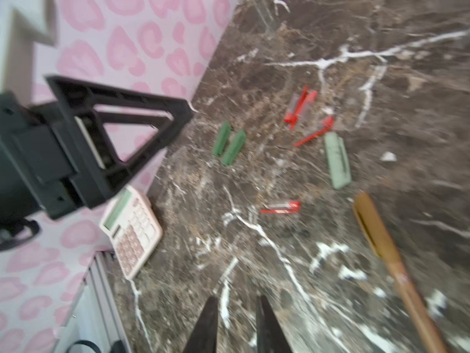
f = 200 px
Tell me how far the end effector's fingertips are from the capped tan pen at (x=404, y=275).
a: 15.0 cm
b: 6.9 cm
a

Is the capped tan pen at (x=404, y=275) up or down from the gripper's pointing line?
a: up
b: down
b

